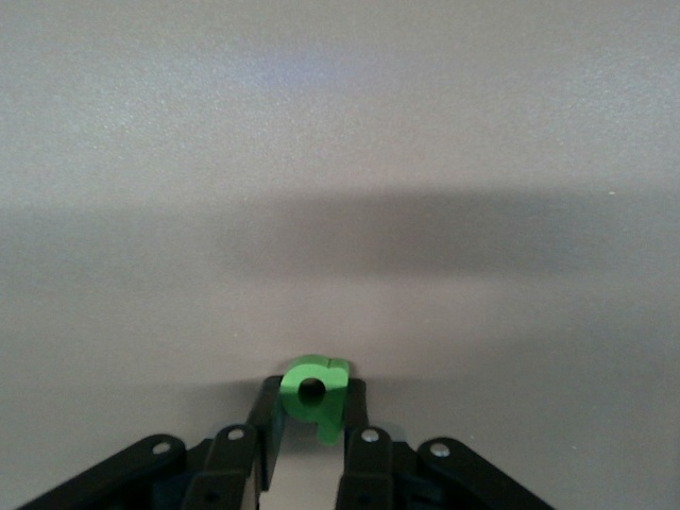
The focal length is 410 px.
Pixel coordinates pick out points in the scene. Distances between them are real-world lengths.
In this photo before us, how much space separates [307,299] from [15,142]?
11.7 centimetres

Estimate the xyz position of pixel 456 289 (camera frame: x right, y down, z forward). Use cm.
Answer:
(4.1, 1.2, 14.9)

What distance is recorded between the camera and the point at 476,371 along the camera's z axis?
155 millimetres

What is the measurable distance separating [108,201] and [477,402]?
0.16m

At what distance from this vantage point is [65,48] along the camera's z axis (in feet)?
0.45

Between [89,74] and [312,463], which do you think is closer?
[89,74]

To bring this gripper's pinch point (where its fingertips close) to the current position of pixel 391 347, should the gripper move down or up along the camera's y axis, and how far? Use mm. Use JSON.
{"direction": "up", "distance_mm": 26}

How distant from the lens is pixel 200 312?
0.15m

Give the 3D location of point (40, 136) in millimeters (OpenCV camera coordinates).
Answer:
(-106, -42, 143)

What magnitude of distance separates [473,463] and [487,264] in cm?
6.9

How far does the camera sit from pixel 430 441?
4.47 inches

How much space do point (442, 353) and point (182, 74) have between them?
135 millimetres

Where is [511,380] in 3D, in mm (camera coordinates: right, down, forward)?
(64, 47, 155)

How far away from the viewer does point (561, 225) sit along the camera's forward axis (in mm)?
144

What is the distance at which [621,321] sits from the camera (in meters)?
0.15

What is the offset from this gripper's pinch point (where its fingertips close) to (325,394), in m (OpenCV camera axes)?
(0.005, -0.011, -0.018)

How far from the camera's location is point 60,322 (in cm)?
15.5

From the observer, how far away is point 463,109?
138mm

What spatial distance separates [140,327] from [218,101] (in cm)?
8.8

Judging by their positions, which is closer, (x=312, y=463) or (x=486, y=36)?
(x=486, y=36)

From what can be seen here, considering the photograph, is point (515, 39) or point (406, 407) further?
point (406, 407)

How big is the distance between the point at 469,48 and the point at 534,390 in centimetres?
12.5

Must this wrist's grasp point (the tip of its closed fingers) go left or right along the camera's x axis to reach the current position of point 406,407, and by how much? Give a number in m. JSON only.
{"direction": "right", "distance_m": 0.035}

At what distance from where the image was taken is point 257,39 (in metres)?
0.14

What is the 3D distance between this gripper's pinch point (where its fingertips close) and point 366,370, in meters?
0.03
